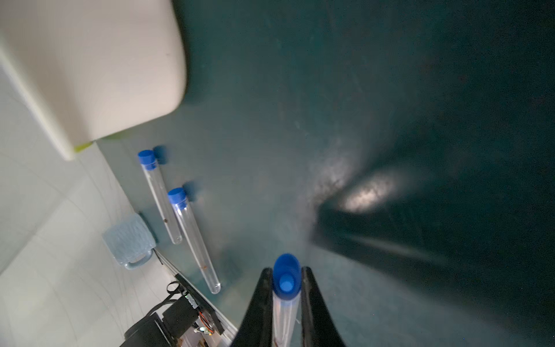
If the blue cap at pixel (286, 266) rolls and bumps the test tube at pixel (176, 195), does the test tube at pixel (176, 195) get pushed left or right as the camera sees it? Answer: left
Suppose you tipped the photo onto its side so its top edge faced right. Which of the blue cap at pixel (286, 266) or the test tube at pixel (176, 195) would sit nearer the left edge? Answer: the blue cap
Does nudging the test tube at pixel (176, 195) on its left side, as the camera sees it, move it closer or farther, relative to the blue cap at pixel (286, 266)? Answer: closer
